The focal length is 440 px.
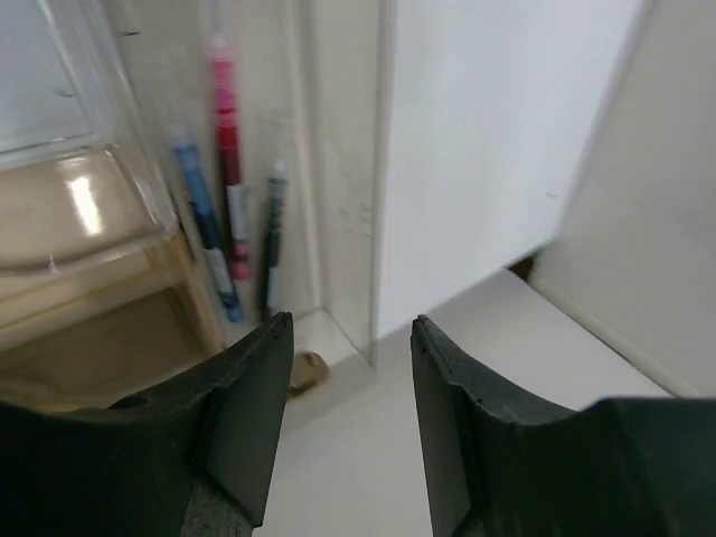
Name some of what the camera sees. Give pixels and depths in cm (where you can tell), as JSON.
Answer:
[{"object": "red pen", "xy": [226, 147], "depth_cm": 18.5}, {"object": "clear compartment box", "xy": [337, 168]}]

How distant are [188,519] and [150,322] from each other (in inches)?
6.36

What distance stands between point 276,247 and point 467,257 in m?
0.193

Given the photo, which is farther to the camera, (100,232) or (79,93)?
(100,232)

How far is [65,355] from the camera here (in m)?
0.199

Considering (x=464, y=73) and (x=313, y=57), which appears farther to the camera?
(x=464, y=73)

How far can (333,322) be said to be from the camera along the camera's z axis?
0.296 metres

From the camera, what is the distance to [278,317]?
0.139m

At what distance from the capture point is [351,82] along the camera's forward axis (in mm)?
206

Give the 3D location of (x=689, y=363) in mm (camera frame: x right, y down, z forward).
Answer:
(277, 84, 373)

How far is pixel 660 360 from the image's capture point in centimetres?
39.7

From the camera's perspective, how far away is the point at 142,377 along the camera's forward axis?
0.773ft

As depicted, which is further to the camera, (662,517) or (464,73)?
(464,73)

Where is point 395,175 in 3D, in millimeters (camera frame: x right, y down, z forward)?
(16, -54, 263)

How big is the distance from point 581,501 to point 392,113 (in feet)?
0.725

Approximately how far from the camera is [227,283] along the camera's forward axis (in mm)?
225

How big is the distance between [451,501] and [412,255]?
25.6cm

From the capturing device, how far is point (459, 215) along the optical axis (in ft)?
1.076
